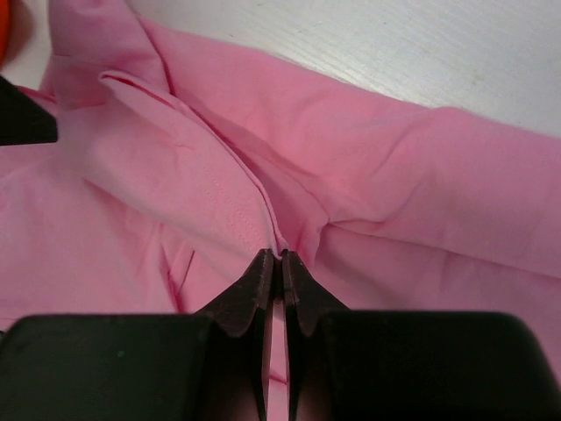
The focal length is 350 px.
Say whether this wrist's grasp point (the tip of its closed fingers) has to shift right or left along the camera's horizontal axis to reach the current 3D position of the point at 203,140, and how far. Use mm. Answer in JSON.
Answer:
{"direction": "left", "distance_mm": 41}

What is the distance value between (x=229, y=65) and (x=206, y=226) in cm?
10.0

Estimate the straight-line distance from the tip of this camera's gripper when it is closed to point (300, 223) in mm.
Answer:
53

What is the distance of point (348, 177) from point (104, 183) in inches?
5.83

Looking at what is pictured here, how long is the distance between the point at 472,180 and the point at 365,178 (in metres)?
0.051

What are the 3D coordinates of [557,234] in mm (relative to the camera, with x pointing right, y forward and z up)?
(134, 163, -12)

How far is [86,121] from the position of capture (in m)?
0.209

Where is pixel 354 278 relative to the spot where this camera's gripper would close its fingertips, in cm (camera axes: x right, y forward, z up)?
(4.5, 5.4, -2.0)

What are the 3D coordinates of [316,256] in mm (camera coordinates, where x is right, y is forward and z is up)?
(24, 208, -29)

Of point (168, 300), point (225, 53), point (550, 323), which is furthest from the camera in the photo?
point (168, 300)

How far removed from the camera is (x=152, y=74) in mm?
212

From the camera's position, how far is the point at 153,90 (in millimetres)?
201

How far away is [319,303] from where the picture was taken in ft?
0.285

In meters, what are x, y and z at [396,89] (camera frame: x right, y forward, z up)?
(0.066, 0.189, 0.066)

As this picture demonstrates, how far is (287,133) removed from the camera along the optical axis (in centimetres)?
19.9

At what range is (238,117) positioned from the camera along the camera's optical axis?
0.682 ft

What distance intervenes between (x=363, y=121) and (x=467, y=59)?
0.061 meters

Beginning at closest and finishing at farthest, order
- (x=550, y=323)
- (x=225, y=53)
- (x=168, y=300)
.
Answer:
(x=550, y=323) → (x=225, y=53) → (x=168, y=300)

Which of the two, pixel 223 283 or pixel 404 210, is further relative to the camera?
pixel 223 283

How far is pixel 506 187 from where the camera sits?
168 mm

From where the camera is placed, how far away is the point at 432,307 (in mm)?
191

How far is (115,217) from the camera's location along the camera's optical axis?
24.5 centimetres

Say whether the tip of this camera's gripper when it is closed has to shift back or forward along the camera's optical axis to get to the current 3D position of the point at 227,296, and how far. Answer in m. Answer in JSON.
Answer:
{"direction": "back", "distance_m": 0.056}

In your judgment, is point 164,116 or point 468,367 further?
point 164,116

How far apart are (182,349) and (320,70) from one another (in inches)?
7.65

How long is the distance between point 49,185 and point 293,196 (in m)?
0.191

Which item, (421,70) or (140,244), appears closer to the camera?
(421,70)
